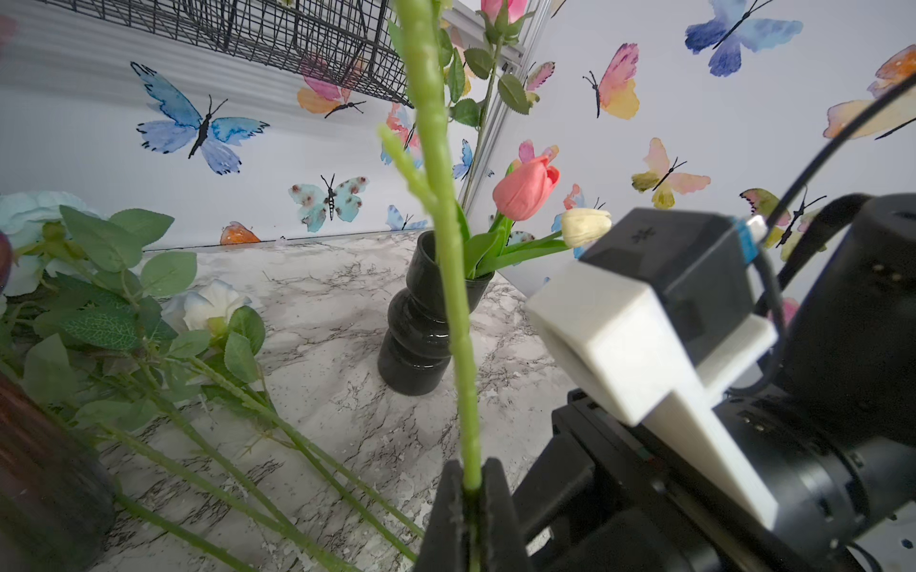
(1) i need the depth for the black vase at (x=415, y=356)
Use cm. Number only.
Solution: 37.9
(2) Which is closer to the gripper's fingertips, the stem at (x=135, y=509) or the flower at (x=523, y=191)?
Solution: flower
(3) what's the side-to-side gap from the fingers to the black vase at (x=415, y=356)
Use cm.
Solution: 5.5 left
